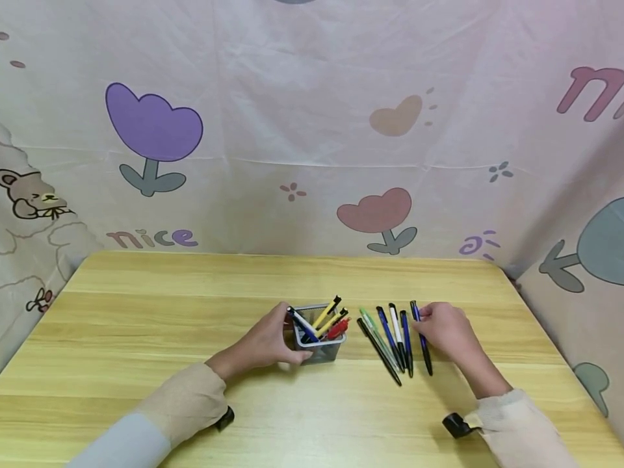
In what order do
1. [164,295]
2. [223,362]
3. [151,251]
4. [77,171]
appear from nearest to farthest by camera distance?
[223,362], [77,171], [164,295], [151,251]

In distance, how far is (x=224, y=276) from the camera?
67.5cm

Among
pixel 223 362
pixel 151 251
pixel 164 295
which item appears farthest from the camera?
pixel 151 251

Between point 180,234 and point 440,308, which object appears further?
point 180,234

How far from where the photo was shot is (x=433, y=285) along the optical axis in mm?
716

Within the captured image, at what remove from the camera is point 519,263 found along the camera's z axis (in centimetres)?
74.5

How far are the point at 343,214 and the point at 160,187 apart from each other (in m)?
0.364

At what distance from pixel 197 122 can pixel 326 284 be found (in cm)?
44.6

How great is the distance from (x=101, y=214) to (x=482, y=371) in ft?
2.421

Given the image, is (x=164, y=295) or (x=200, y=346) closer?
(x=200, y=346)

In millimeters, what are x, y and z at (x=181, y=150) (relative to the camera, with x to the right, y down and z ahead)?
(-218, -156, 486)

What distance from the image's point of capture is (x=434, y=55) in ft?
1.363

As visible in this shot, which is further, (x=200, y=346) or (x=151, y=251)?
(x=151, y=251)

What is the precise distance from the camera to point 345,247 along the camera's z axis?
0.727 metres

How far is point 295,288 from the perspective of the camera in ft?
2.181

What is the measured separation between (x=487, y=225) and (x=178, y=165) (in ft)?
2.139

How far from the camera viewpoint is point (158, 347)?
53.1cm

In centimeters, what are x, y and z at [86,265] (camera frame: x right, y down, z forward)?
(-52.0, 8.1, 64.9)

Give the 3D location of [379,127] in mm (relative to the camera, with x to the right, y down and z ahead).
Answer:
(105, -184, 480)

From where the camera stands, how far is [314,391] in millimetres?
511

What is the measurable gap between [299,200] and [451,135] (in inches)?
11.14

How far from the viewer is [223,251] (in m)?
0.713

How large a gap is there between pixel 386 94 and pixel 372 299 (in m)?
0.439
